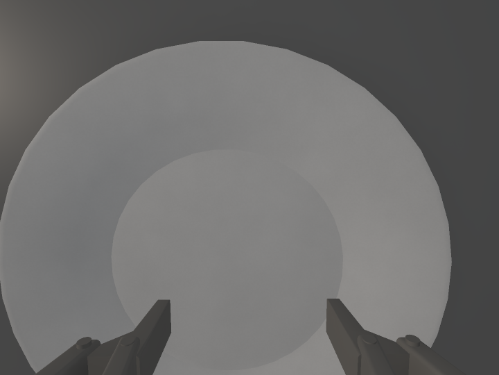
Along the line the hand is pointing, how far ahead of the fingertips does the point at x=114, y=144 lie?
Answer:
2.6 cm
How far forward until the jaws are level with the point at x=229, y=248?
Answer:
3.6 cm
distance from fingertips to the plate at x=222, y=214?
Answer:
5.6 cm
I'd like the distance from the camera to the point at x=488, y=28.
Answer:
15.3 cm
